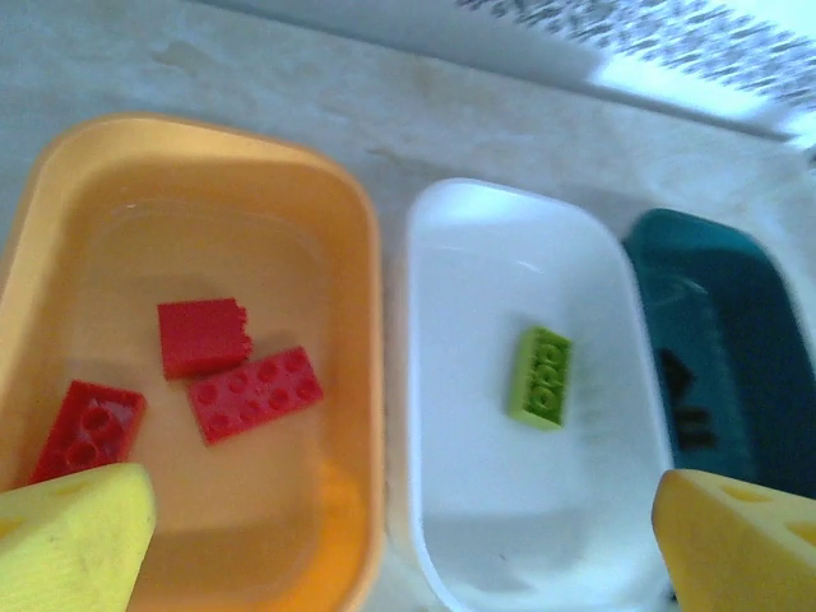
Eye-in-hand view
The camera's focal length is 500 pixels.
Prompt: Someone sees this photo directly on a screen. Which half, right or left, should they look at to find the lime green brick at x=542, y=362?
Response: Right

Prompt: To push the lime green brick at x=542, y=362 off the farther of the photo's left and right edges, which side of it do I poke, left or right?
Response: Right

